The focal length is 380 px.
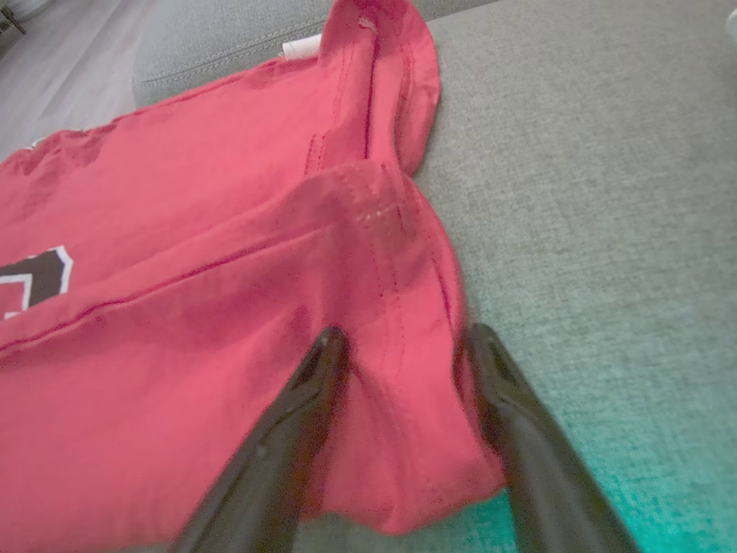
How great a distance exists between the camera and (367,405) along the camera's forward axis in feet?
0.299

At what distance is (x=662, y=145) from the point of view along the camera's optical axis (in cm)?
11.1

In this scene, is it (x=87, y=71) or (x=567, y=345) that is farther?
(x=87, y=71)

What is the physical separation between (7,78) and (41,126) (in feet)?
2.776

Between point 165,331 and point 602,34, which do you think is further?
point 602,34

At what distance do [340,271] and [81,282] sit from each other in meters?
0.096

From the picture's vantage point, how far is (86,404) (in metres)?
0.115

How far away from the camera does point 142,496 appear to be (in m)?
0.093

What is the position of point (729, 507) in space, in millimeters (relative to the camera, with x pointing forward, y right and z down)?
(62, 70, 45)

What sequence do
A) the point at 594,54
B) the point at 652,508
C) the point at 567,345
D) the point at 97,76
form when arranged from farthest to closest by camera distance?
the point at 97,76, the point at 594,54, the point at 567,345, the point at 652,508

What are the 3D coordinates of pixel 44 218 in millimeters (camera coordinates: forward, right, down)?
(192, -155, -28)

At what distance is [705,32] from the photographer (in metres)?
0.139

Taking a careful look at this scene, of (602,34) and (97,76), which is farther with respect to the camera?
(97,76)

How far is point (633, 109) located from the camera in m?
0.123

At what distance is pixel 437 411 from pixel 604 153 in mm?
97

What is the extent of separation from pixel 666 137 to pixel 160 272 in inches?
6.29

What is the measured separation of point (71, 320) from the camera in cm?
12.2

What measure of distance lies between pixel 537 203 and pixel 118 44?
1986mm

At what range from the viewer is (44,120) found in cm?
138.9

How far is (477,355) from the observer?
8.7cm

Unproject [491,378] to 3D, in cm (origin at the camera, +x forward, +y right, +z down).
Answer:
(8.1, 2.7, 2.3)

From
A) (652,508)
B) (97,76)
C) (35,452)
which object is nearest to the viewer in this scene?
(652,508)

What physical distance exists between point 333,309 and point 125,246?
8.8cm
